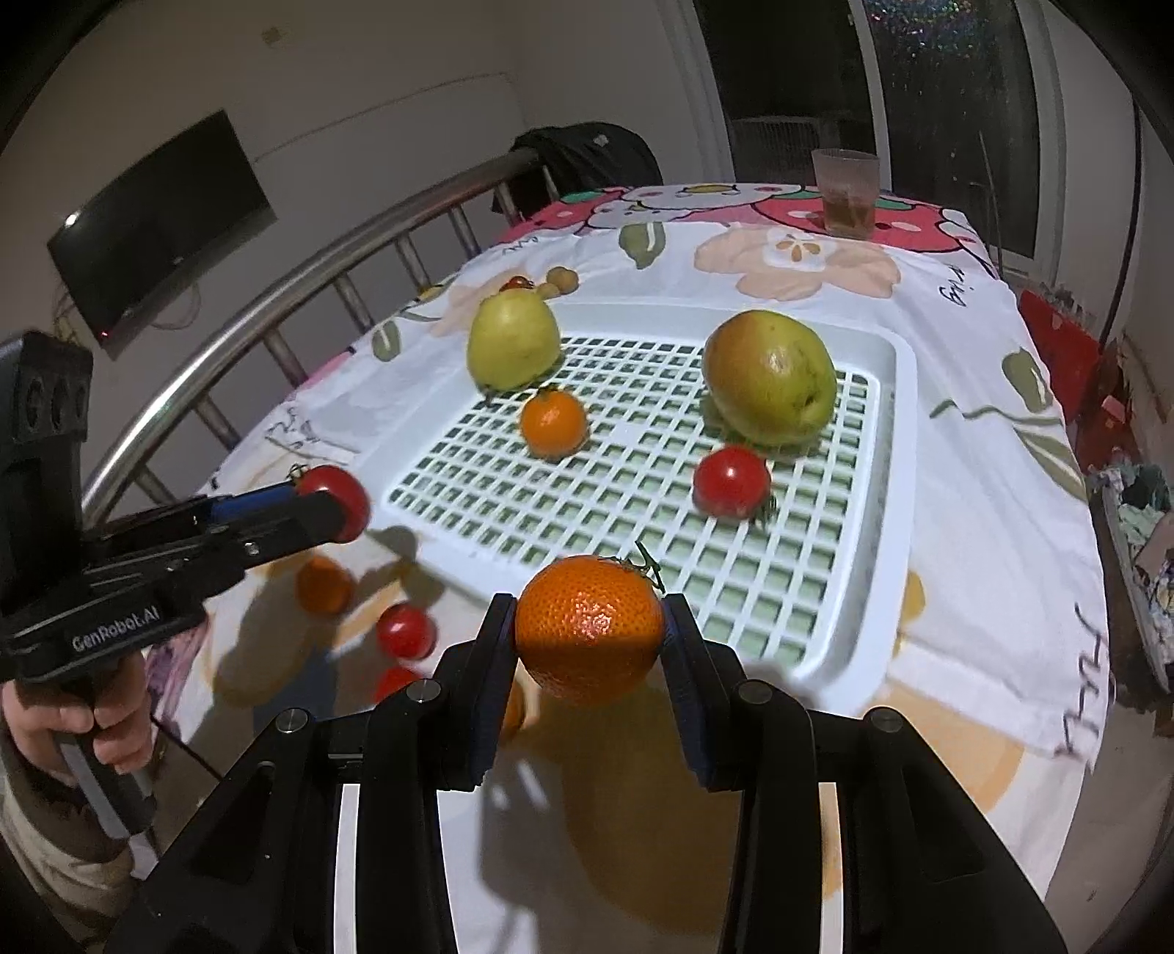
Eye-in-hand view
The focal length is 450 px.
- Suppose a laser rangefinder on the camera measures both. Which reflection returns later, the cup or the mandarin at (588, 621)?
- the cup
- Rotate the picture 90 degrees clockwise. Does the cup end up above or below the mandarin at (588, 621)?
- below
- Which way do you tap the mandarin at (588, 621), right or left in this view, to open the gap between it and the cup?
- left
- Of the two upright gridlines in a rule-of-thirds overlay, which one, right or left, is closer to the white tray at (805, 594)?
- right
- Suppose both were swapped for identical balls at the same spots. Which ball would appear tinier, the cup or the mandarin at (588, 621)?
- the cup
